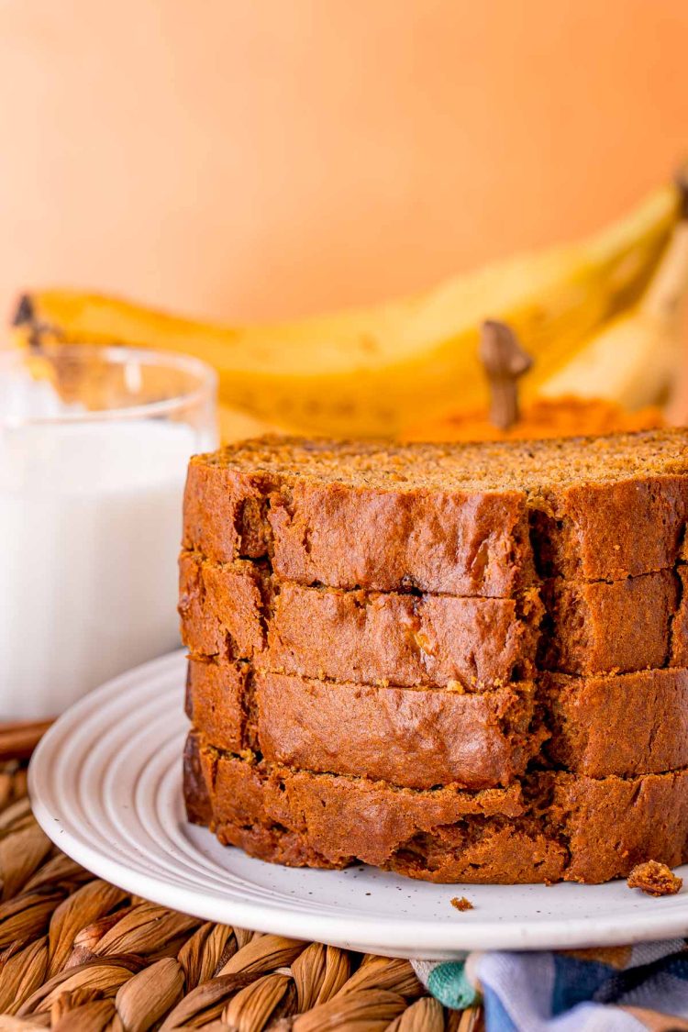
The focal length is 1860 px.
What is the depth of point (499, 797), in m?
0.32
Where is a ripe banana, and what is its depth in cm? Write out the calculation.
Position in the image: (392, 336)
Opposite edges: (21, 340), (639, 294)
Apparent size = √((639 − 21)² + (340 − 294)²) = 620 px
Actual size ≈ 17.5 cm
Distance from the camera = focal length × actual size ÷ apparent size = 1860 × 17.5 ÷ 620 = 52.5 cm
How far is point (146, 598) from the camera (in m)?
0.41
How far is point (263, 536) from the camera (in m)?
0.33
